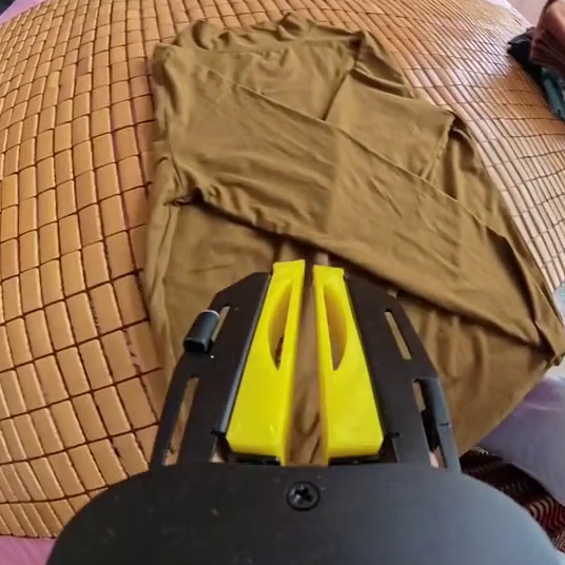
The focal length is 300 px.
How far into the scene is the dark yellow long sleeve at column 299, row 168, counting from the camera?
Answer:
29.0 centimeters
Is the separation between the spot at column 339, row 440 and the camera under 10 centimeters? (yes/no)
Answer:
yes
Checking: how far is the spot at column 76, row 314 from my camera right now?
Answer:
23.8 centimeters
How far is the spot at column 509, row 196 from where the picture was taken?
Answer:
35.0 centimeters
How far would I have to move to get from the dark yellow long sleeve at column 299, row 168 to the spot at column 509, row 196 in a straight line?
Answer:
32.8 centimeters
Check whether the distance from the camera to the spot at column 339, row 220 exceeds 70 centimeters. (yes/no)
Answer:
no
